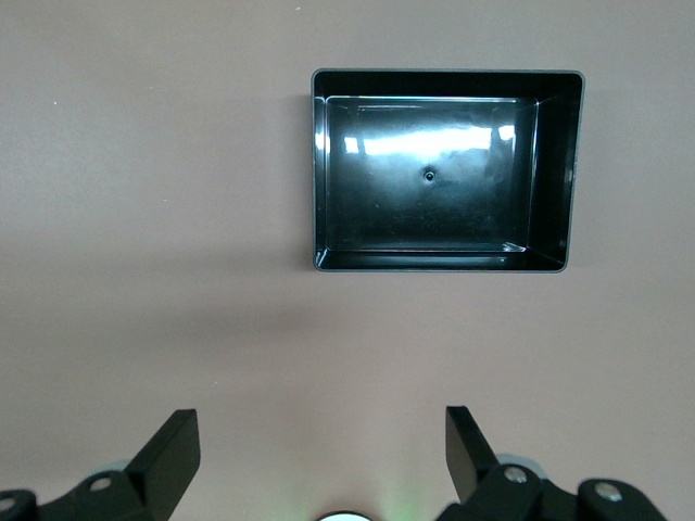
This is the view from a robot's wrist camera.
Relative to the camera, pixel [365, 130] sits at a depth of 23.6 inches.
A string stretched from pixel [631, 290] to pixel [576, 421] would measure 9.0 inches.
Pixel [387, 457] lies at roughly 27.2 inches from the camera.
